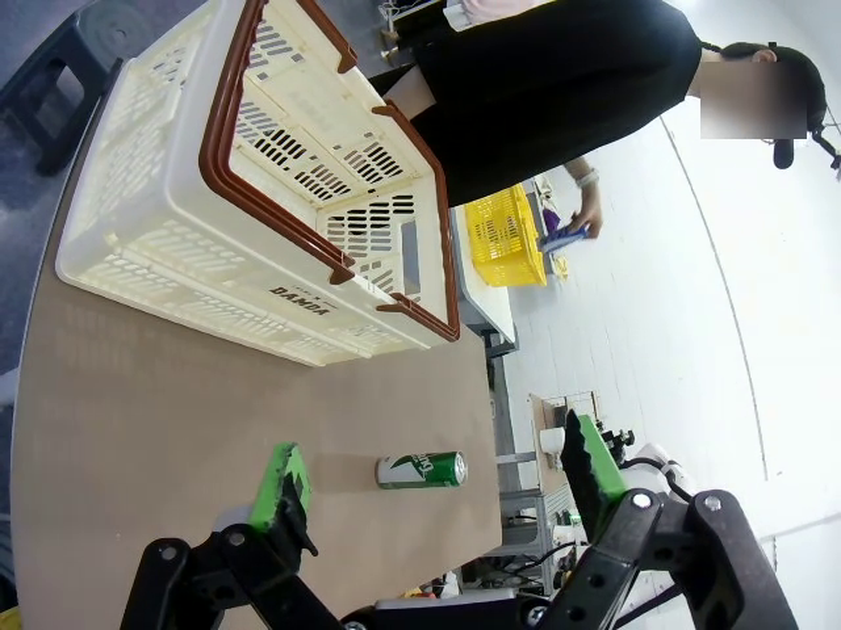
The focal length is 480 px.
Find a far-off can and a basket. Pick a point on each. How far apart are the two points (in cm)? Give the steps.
Far-off can: pixel (425, 469), depth ≈ 68.0 cm
Basket: pixel (258, 204), depth ≈ 25.3 cm
Offset across the image ≈ 30.0 cm
Depth offset = 68.0 - 25.3 = 42.7 cm
Straight-line distance = sqrt(offset across the image^2 + depth offset^2) = sqrt(30.0^2 + 42.7^2) = 52.2 cm
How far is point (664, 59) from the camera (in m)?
0.714
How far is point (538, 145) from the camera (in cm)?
85.1
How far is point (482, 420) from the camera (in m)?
1.233
